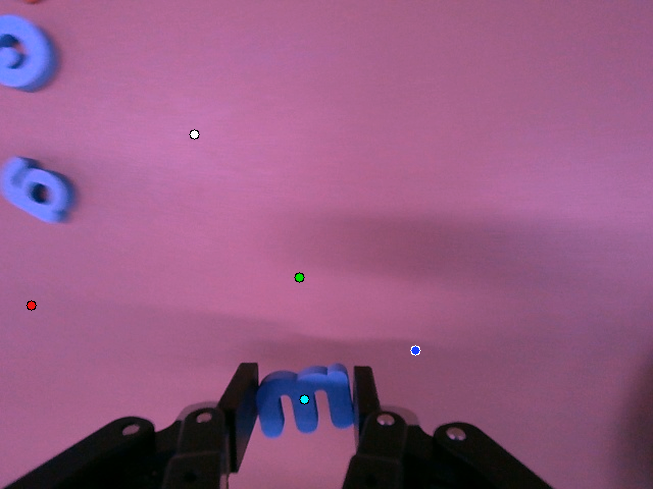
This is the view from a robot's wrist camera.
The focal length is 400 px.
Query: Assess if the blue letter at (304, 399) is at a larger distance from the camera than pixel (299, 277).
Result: No
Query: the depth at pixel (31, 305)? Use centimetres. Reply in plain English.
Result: Relative to the camera, pixel (31, 305) sits at a depth of 22.7 cm.
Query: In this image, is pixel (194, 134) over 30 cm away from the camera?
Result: No
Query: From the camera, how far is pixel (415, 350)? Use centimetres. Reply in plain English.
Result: Looking through the camera, pixel (415, 350) is about 22.9 cm away.
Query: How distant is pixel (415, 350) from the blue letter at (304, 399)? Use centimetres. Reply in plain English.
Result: A string stretched from the blue letter at (304, 399) to pixel (415, 350) would measure 9.9 cm.
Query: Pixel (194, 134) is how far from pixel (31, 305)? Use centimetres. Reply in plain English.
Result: The distance from pixel (31, 305) to pixel (194, 134) is 13.8 cm.
